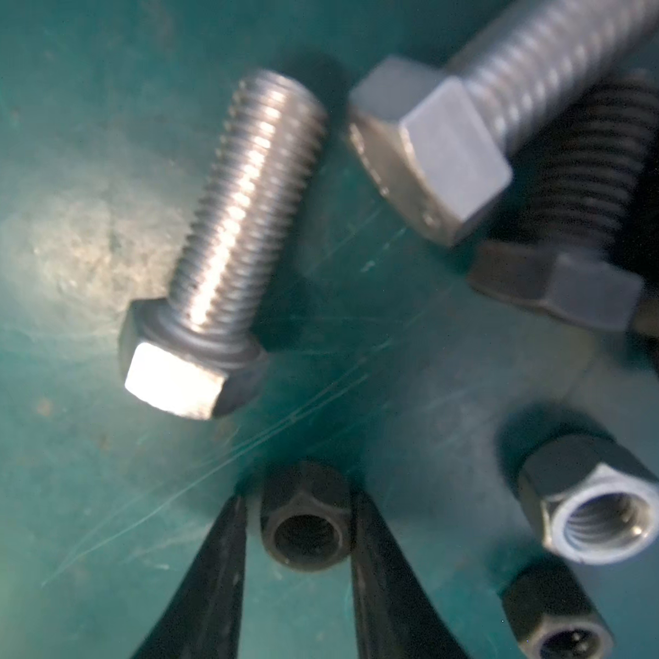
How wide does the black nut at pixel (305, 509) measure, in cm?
2.0 cm
